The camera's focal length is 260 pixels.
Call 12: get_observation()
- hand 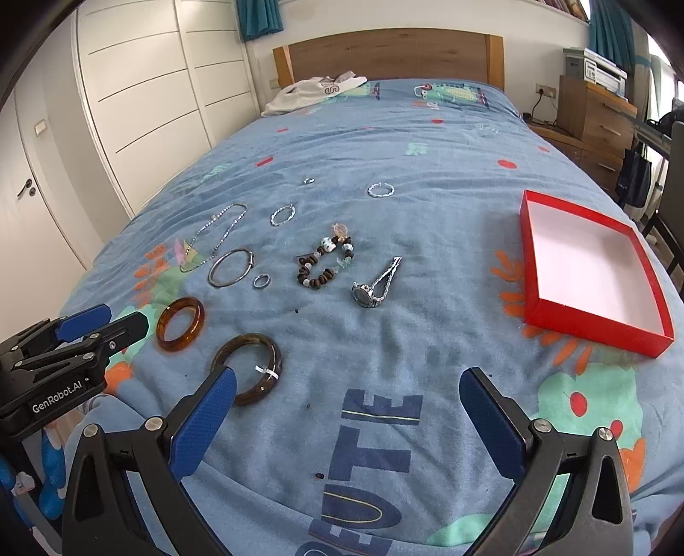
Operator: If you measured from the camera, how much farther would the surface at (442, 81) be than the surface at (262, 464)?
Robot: 34.3 inches
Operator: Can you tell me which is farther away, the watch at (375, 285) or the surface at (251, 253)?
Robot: the surface at (251, 253)
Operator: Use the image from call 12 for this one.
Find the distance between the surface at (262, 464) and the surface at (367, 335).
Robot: 5.5 inches
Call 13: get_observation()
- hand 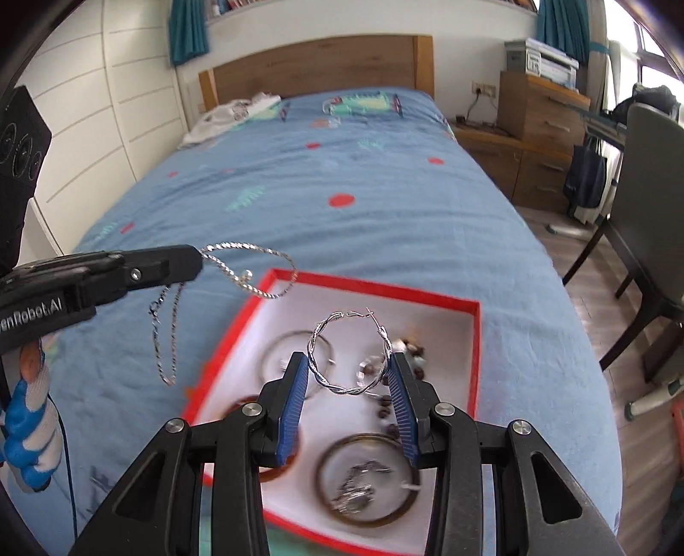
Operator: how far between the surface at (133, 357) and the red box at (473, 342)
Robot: 14.4 inches
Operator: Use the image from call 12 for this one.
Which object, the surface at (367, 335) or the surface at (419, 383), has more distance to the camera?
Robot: the surface at (367, 335)
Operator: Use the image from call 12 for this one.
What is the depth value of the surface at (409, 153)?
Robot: 19.1 inches
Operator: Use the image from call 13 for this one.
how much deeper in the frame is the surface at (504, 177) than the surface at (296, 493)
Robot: 42.5 inches
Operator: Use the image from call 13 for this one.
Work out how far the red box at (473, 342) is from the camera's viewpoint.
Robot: 7.7 inches
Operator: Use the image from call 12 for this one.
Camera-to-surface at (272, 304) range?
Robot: 10.5 inches
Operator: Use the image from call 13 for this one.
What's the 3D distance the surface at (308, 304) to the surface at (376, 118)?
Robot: 40.3 inches
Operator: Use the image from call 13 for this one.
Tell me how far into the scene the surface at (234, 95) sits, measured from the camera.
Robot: 51.6 inches
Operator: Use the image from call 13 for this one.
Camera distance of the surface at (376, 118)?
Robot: 37.2 inches
